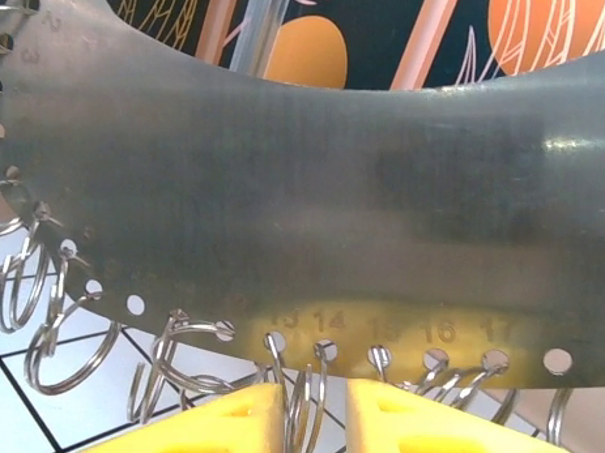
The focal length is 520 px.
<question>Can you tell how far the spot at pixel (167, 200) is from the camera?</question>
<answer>9.8 centimetres</answer>
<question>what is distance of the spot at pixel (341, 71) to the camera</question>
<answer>70.5 centimetres</answer>
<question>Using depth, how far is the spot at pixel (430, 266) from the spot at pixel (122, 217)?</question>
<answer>5.9 centimetres</answer>
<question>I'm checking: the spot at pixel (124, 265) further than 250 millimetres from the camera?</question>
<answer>no</answer>
